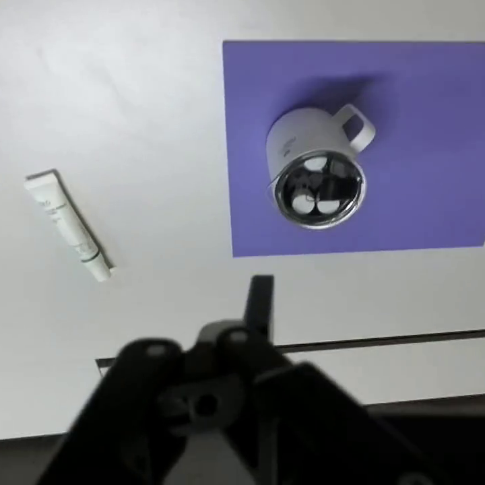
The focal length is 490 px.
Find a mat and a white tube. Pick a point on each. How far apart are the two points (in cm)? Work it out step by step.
Mat: pixel (440, 148), depth ~ 55.4 cm
White tube: pixel (67, 221), depth ~ 53.4 cm
Offset in the image plane ~ 41.8 cm
Depth offset = 55.4 - 53.4 = 2.0 cm
Distance = sqrt(offset in the image plane**2 + depth offset**2) = sqrt(41.8**2 + 2.0**2) = 41.8 cm
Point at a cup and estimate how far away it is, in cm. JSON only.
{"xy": [300, 135], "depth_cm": 45.1}
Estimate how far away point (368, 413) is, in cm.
8.7
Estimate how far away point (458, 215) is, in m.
0.62
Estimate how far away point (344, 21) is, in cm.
45.8
